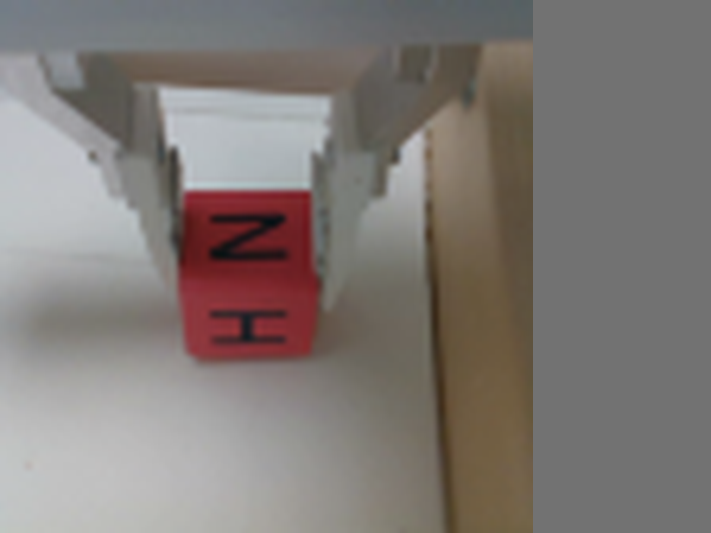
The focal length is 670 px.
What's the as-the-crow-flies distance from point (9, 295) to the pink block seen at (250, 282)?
I get 80mm.
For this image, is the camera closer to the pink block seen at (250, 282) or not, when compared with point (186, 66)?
Yep
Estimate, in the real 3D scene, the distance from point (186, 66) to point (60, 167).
Estimated: 203mm.
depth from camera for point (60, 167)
I'd estimate 247mm.
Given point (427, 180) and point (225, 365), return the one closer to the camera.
Point (225, 365) is closer.
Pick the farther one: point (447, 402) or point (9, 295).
Point (9, 295) sits farther back.
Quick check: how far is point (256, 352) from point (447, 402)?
Best guess: 56mm.
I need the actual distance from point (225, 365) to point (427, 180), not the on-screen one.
roughly 101mm
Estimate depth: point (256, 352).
Its depth is about 197mm.
